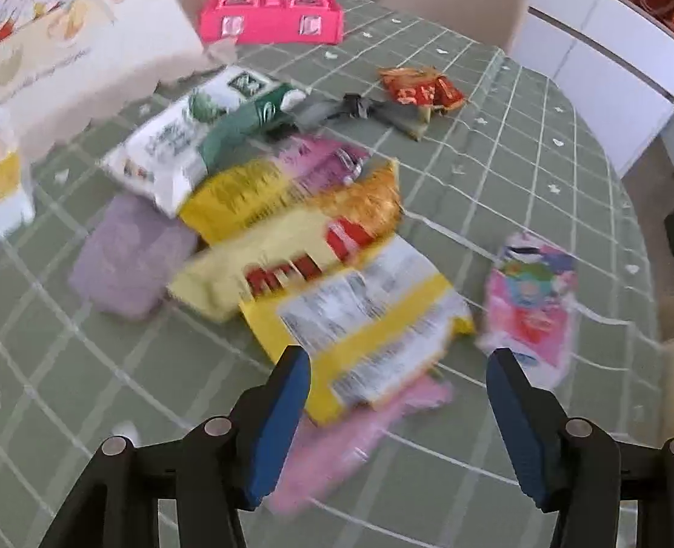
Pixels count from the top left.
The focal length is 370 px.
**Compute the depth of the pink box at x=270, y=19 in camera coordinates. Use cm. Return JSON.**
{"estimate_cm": 36.0}

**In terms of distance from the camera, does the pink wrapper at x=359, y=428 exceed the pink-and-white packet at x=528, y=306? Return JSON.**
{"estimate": false}

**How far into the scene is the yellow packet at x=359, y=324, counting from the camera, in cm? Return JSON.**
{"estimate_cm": 17.4}

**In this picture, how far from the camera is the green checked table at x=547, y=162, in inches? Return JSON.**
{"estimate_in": 12.9}

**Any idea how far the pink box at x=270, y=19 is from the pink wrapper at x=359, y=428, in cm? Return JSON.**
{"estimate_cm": 42.8}

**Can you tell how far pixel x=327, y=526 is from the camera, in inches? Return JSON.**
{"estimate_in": 5.9}

